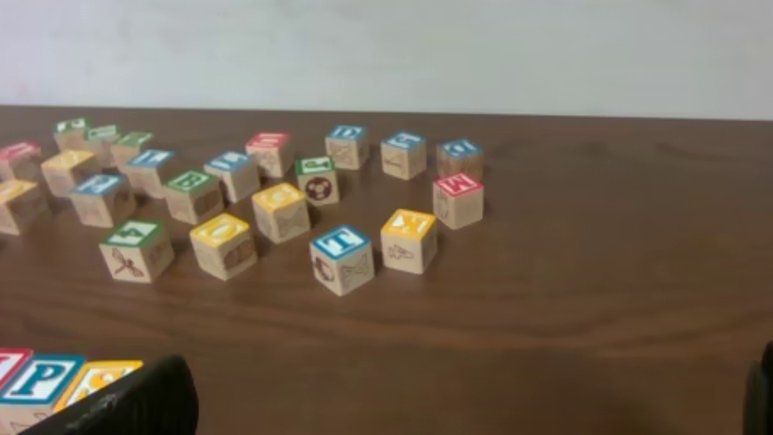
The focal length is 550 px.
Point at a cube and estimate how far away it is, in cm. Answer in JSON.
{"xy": [344, 269], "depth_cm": 35.0}
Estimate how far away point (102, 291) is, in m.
0.36
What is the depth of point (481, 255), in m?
0.40
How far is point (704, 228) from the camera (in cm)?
42.6
